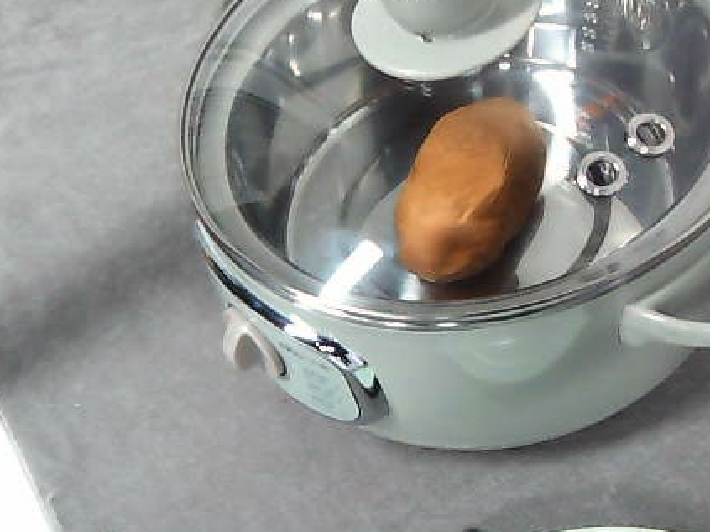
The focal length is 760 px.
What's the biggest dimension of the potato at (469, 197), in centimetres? 8.9 centimetres
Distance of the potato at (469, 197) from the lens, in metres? 0.327 metres
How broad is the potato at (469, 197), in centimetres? 6.0 centimetres
